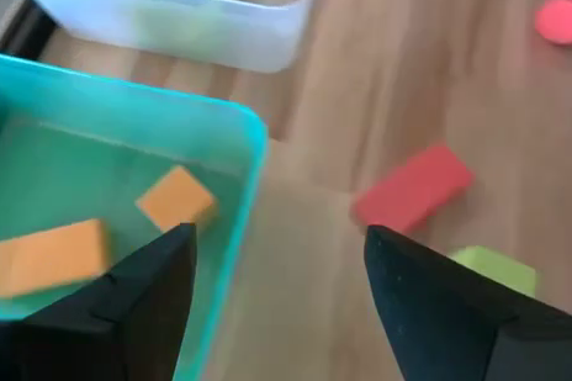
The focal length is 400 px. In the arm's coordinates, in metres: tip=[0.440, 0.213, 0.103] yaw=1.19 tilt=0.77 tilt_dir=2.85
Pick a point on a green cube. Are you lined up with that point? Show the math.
Green cube: at (483, 259)
Going straight down, the gripper lands at: (289, 296)
Offset right in the image ≈ 0.091 m
Offset up in the image ≈ 0.012 m
Image right, in the arm's axes = (cos(yaw), sin(yaw)) = (cos(1.19), sin(1.19)) = (0.372, 0.928)
Image up, in the arm's axes = (-sin(yaw), cos(yaw)) = (-0.928, 0.372)
Move = offset right × image right + offset up × image up = 0.091 × (0.372, 0.928) + 0.012 × (-0.928, 0.372) = (0.023, 0.089) m
New position = tip + move = (0.440, 0.213) + (0.023, 0.089) = (0.463, 0.302) m
Length of the move = √(0.023² + 0.089²) = 0.092 m
Lined up (within 0.02 m)? 0.092 ≥ 0.02, so no
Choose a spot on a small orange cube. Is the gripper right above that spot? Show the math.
Small orange cube: at (179, 201)
Going straight down, the gripper lands at: (289, 296)
Offset right in the image ≈ -0.054 m
Offset up in the image ≈ 0.044 m
Image right, in the arm's axes = (cos(yaw), sin(yaw)) = (cos(1.19), sin(1.19)) = (0.372, 0.928)
Image up, in the arm's axes = (-sin(yaw), cos(yaw)) = (-0.928, 0.372)
Move = offset right × image right + offset up × image up = -0.054 × (0.372, 0.928) + 0.044 × (-0.928, 0.372) = (-0.061, -0.034) m
New position = tip + move = (0.440, 0.213) + (-0.061, -0.034) = (0.379, 0.179) m
Length of the move = √((-0.061)² + (-0.034)²) = 0.070 m
Lined up (within 0.02 m)? 0.070 ≥ 0.02, so no
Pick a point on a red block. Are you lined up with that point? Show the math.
Red block: at (419, 185)
Going straight down, the gripper lands at: (289, 296)
Offset right in the image ≈ 0.073 m
Offset up in the image ≈ 0.055 m
Image right, in the arm's axes = (cos(yaw), sin(yaw)) = (cos(1.19), sin(1.19)) = (0.372, 0.928)
Image up, in the arm's axes = (-sin(yaw), cos(yaw)) = (-0.928, 0.372)
Move = offset right × image right + offset up × image up = 0.073 × (0.372, 0.928) + 0.055 × (-0.928, 0.372) = (-0.024, 0.088) m
New position = tip + move = (0.440, 0.213) + (-0.024, 0.088) = (0.416, 0.301) m
Length of the move = √((-0.024)² + 0.088²) = 0.091 m
Lined up (within 0.02 m)? 0.091 ≥ 0.02, so no
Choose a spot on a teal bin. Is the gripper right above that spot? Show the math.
Teal bin: at (15, 147)
Going straight down, the gripper lands at: (289, 296)
Offset right in the image ≈ -0.171 m
Offset up in the image ≈ 0.092 m
Image right, in the arm's axes = (cos(yaw), sin(yaw)) = (cos(1.19), sin(1.19)) = (0.372, 0.928)
Image up, in the arm's axes = (-sin(yaw), cos(yaw)) = (-0.928, 0.372)
Move = offset right × image right + offset up × image up = -0.171 × (0.372, 0.928) + 0.092 × (-0.928, 0.372) = (-0.149, -0.124) m
New position = tip + move = (0.440, 0.213) + (-0.149, -0.124) = (0.291, 0.089) m
Length of the move = √((-0.149)² + (-0.124)²) = 0.194 m
Lined up (within 0.02 m)? 0.194 ≥ 0.02, so no
